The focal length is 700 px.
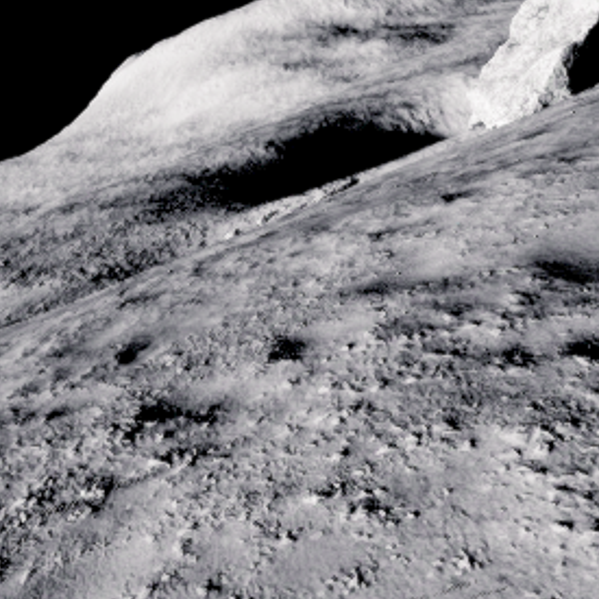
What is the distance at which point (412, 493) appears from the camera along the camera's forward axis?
262cm

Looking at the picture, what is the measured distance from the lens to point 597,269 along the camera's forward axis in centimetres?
444

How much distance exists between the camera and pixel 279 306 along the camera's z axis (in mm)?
6506

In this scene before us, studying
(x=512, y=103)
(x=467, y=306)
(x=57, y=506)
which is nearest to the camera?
(x=57, y=506)

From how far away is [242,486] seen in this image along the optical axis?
3145 mm

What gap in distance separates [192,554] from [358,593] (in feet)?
2.79

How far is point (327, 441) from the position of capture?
3.33 meters

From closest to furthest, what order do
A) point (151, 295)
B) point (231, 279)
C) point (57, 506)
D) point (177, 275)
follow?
point (57, 506) < point (231, 279) < point (151, 295) < point (177, 275)

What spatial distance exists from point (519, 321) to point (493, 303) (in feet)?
1.49

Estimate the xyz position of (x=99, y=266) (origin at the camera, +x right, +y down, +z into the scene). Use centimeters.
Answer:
(-2138, -286, 7603)

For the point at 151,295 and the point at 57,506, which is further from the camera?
the point at 151,295

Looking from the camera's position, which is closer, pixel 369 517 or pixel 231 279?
pixel 369 517

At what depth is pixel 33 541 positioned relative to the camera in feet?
11.0

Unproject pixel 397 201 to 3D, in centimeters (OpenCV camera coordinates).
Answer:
(130, -121, 968)

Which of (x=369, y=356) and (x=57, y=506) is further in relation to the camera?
(x=369, y=356)

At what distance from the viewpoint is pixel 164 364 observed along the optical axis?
5.90m

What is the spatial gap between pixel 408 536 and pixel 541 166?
6616 millimetres

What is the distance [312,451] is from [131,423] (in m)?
1.83

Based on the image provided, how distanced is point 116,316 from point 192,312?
203 centimetres

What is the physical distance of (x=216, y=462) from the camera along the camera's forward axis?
351 centimetres

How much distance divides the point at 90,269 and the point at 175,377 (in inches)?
2918

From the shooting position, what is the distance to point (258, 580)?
2.38 metres

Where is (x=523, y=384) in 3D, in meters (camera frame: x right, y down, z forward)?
(1.05, 0.41, 3.23)
